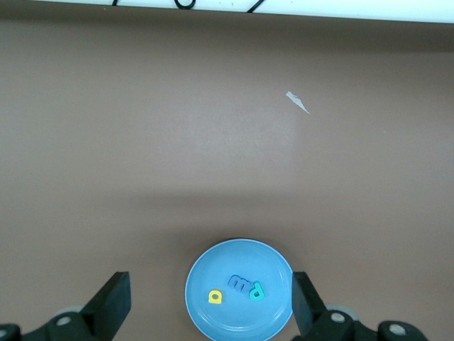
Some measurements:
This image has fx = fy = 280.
How far should you strafe to line up with the blue plate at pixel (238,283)? Report lengths in cm. Roughly is fine. Just the number. Use signs: + is right.
Answer: 3
Looking through the wrist camera, do I go up or down to face the blue plate head-on?
Answer: down
remaining TCP advance to the blue plate? Report lengths in cm. Roughly is fine. Just the number.
Answer: 32
